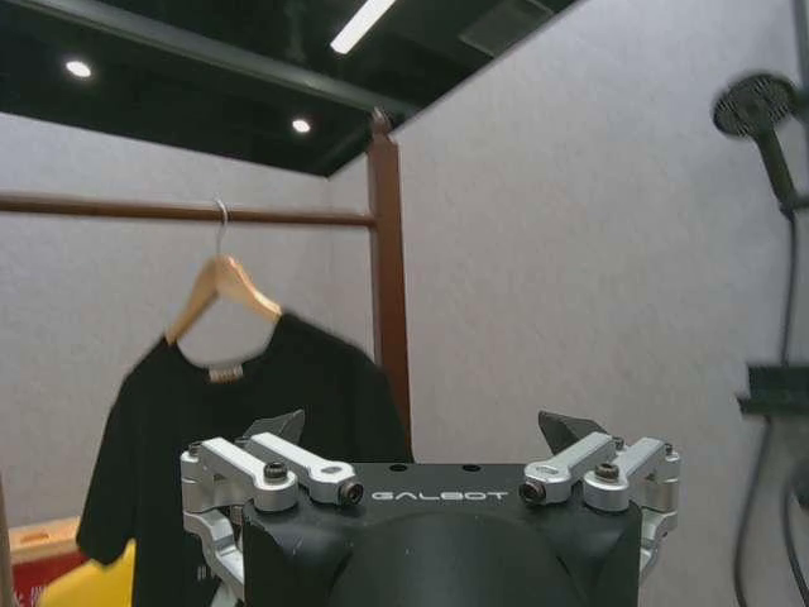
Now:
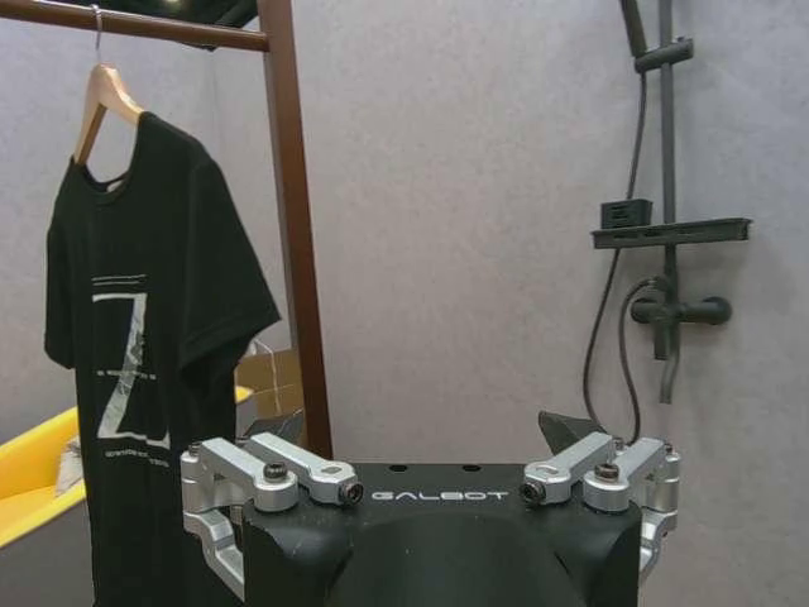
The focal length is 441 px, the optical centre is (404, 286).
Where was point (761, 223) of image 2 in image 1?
out of view
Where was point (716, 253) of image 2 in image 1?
out of view
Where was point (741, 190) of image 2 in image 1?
out of view
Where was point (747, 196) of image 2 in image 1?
out of view
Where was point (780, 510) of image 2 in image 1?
out of view
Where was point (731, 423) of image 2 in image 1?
out of view
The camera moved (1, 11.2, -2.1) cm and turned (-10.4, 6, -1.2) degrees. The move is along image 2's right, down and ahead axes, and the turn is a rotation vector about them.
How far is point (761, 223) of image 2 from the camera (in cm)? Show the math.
In image 1: out of view, so can't triangulate
Depth ≈ 79.1 cm
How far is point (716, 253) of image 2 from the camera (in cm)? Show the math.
In image 1: out of view, so can't triangulate
Depth ≈ 84.1 cm
